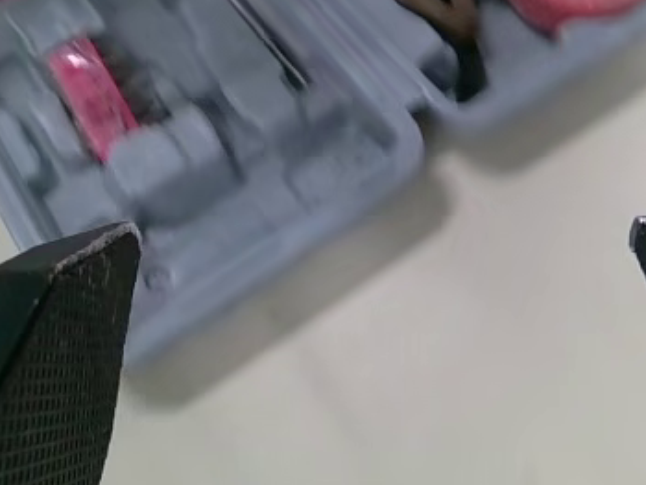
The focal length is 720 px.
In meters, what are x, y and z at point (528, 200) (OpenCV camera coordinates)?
(0.063, -0.013, 0.221)

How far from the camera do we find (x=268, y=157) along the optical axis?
0.227 m

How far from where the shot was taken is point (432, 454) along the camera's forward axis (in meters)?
0.199

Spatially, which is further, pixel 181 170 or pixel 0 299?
pixel 181 170

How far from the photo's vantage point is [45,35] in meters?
0.236

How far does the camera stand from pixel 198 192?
21.9cm

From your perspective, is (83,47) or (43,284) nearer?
(43,284)

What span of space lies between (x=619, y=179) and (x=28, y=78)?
198 millimetres

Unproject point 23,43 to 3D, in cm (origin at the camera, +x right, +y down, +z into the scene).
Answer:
(-10.1, -6.7, 23.8)

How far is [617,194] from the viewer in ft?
0.716

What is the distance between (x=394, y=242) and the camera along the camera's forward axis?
0.221m

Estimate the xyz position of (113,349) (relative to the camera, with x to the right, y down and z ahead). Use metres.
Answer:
(-0.027, 0.013, 0.093)

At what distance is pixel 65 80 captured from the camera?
0.748 feet

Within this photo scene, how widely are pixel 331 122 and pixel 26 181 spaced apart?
0.095m

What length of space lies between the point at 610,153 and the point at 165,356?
149 millimetres

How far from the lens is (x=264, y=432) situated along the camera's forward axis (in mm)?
204

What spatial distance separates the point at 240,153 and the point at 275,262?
4.6cm

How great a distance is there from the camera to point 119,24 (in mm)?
253

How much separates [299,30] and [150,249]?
0.084 meters

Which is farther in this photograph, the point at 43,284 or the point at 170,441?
the point at 170,441

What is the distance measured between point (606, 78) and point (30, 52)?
0.629ft
